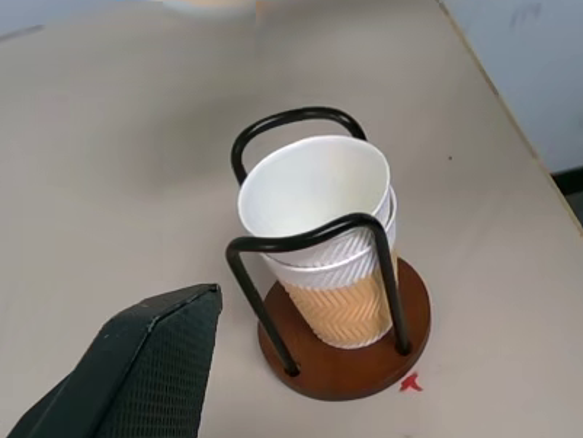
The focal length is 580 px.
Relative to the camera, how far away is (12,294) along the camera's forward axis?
421 mm

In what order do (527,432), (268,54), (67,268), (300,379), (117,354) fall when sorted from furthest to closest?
1. (268,54)
2. (67,268)
3. (300,379)
4. (527,432)
5. (117,354)

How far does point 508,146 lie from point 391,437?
224mm

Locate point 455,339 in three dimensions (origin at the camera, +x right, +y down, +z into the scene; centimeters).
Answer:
(9.3, 6.8, 31.2)

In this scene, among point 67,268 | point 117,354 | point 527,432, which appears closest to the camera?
point 117,354

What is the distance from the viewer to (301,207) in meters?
0.298

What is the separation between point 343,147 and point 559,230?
157 mm

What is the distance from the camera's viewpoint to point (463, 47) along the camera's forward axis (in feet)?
1.596

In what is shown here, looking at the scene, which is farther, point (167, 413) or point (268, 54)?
point (268, 54)

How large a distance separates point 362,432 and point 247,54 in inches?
14.89

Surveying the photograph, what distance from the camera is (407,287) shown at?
1.097ft

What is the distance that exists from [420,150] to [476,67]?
104mm

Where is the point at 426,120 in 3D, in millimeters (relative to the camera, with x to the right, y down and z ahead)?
(104, -75, 437)

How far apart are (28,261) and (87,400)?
41.2 cm

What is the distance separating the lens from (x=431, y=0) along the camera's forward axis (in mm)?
545

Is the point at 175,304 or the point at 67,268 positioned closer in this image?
the point at 175,304

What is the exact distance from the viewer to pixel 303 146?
0.952 feet

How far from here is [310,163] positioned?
293 mm

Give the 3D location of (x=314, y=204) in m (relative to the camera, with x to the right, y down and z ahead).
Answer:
(0.013, -0.007, 0.299)

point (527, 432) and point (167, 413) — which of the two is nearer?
point (167, 413)

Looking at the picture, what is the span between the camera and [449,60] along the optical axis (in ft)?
1.566

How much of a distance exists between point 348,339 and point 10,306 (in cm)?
24.9

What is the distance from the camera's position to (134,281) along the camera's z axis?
398mm
